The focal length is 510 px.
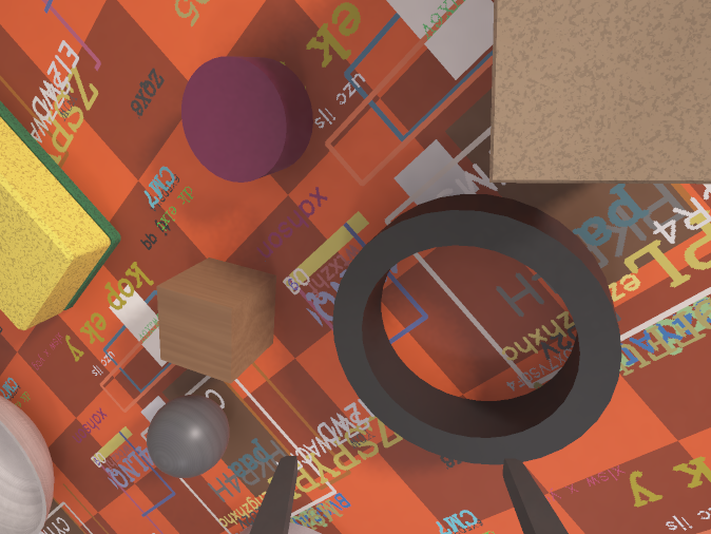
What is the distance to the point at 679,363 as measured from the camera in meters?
0.180

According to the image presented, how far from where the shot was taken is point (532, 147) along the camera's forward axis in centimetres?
10.9

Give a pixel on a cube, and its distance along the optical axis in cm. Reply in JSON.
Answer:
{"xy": [216, 318], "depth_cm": 20.1}

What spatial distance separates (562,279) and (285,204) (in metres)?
0.113

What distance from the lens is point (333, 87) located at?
0.620 feet

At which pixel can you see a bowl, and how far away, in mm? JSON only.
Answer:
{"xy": [6, 468], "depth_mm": 366}

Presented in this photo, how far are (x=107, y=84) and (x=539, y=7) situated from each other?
0.641ft

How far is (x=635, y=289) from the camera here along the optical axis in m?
0.177

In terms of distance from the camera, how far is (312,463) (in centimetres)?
26.1

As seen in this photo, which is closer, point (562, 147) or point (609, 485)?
point (562, 147)

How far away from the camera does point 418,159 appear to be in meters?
0.188

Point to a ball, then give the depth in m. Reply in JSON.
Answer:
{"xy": [188, 436], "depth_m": 0.238}

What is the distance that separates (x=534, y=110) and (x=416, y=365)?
0.444ft

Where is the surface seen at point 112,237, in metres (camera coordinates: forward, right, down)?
(0.248, -0.120, -0.014)

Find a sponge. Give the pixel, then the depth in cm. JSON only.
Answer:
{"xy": [27, 220], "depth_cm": 22.7}

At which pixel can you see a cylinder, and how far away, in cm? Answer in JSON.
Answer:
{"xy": [246, 117], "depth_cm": 18.1}

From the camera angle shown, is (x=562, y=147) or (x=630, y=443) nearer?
(x=562, y=147)

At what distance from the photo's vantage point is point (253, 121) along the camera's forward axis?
181 millimetres

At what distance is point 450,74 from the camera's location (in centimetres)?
17.3

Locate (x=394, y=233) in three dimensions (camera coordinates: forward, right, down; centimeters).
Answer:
(17.5, 1.3, -1.1)

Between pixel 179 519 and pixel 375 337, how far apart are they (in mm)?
208
